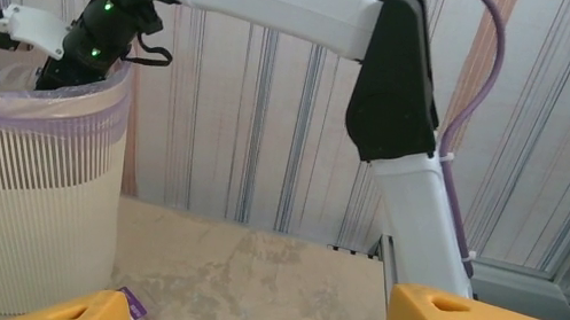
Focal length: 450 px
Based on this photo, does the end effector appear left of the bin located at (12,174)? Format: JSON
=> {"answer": false}
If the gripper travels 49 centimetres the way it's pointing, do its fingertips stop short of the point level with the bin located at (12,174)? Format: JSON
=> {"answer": false}
